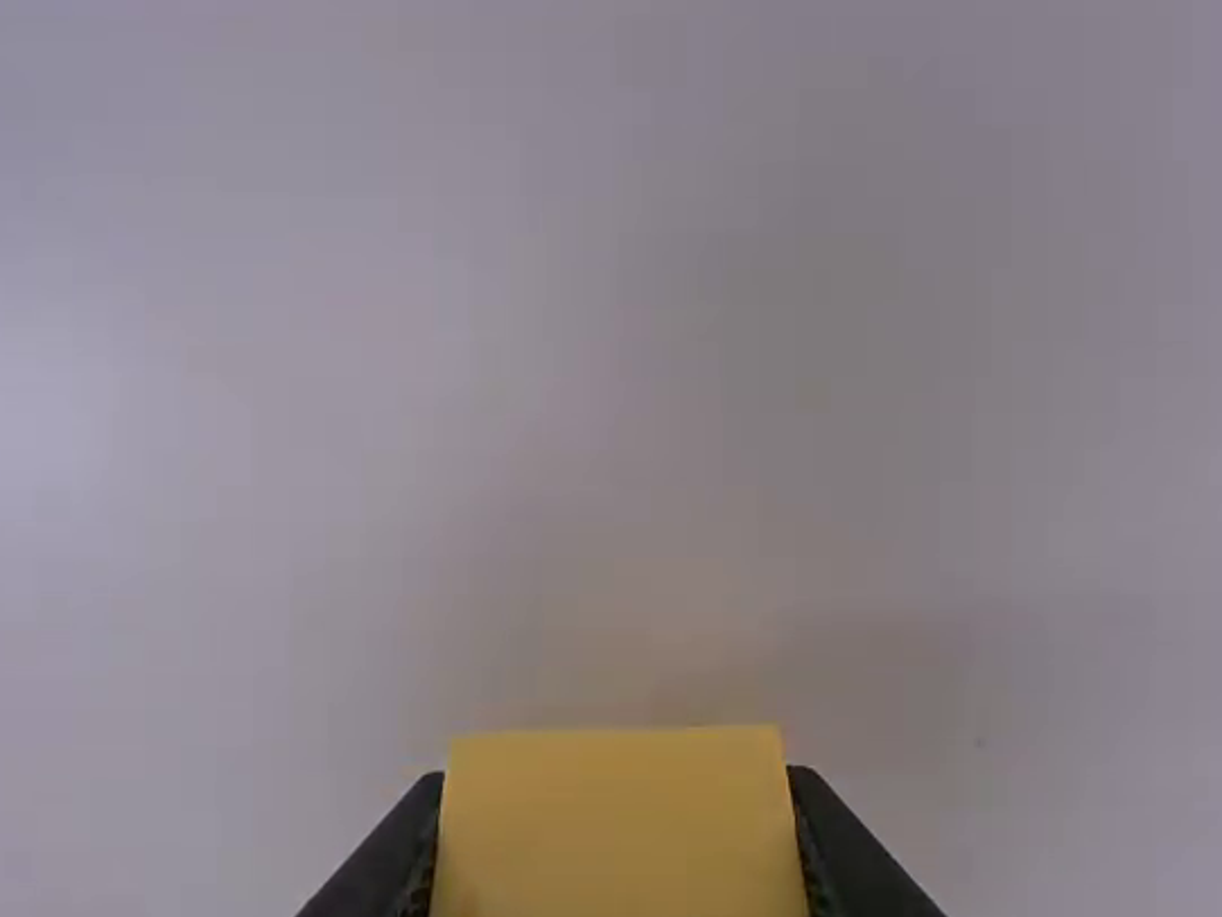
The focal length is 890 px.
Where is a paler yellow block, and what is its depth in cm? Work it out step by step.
Pixel: (617, 875)
Edge pixels: (437, 877), (800, 877)
Size in pixels = 800 − 437 = 363 px
Real size ≈ 3.1 cm
Distance = focal length × real size ÷ size in pixels = 890 × 3.1 ÷ 363 = 7.6 cm
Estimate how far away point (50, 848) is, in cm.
12.5
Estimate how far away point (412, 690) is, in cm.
11.6
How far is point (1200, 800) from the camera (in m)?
0.111
